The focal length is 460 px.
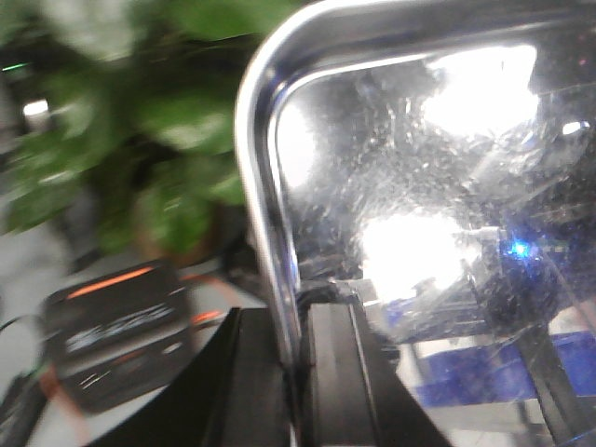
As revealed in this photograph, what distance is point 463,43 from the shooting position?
13.8 cm

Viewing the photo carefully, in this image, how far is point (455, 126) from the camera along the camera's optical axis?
13.9 cm

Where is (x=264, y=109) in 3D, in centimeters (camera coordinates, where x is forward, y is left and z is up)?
(12.4, 0.7, 2.5)

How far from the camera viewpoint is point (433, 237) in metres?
0.142

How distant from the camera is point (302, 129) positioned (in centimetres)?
13.1

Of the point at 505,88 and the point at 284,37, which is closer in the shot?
the point at 284,37

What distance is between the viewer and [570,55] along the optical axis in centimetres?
14.8

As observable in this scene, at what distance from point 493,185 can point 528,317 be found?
0.045m

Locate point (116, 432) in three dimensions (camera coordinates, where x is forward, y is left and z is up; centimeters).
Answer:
(6.2, 2.3, -3.1)

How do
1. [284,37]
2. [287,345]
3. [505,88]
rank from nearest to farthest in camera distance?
[287,345] → [284,37] → [505,88]

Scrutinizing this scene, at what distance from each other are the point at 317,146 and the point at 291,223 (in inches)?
0.91

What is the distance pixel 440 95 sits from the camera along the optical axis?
138 millimetres

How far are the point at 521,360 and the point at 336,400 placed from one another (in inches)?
4.22

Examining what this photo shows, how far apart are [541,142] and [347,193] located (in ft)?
0.221

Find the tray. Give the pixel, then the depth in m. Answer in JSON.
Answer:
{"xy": [418, 186], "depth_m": 0.138}

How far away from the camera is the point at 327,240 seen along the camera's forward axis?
0.134 meters

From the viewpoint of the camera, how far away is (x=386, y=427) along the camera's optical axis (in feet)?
0.213

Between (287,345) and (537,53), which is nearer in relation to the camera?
(287,345)
